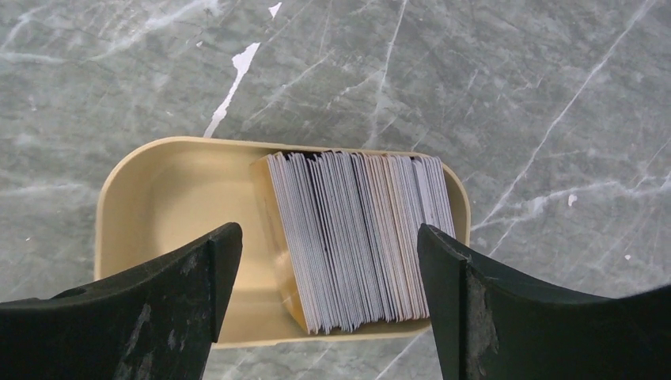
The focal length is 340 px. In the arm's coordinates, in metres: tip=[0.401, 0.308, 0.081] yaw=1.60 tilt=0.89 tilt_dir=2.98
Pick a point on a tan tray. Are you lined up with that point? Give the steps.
Tan tray: pixel (178, 190)
Going straight down, the gripper lands at: (322, 227)
Offset right in the picture: about -0.076 m
Offset up in the picture: about 0.017 m
Picture right, in the arm's axes = (cos(yaw), sin(yaw)) = (cos(1.60), sin(1.60)) = (-0.029, 1.000)
Picture up, in the arm's axes = (-sin(yaw), cos(yaw)) = (-1.000, -0.029)
Move = offset right * picture right + offset up * picture up = -0.076 * (-0.029, 1.000) + 0.017 * (-1.000, -0.029) = (-0.015, -0.076) m
New position = tip + move = (0.401, 0.308) + (-0.015, -0.076) = (0.386, 0.232) m
Distance to move = sqrt((-0.015)^2 + (-0.076)^2) = 0.077 m
Lined up (within 0.02 m)? 0.077 >= 0.02, so no
